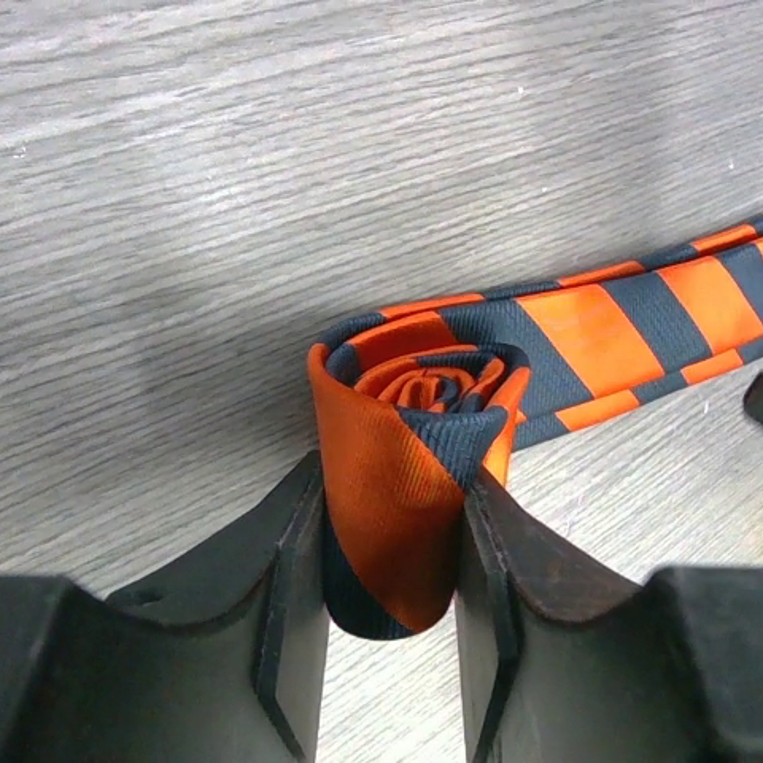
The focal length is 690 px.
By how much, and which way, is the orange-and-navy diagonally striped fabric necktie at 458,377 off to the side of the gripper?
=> Best guess: 15 mm to the right.
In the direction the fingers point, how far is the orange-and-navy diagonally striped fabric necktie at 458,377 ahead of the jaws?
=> Approx. 13 mm.
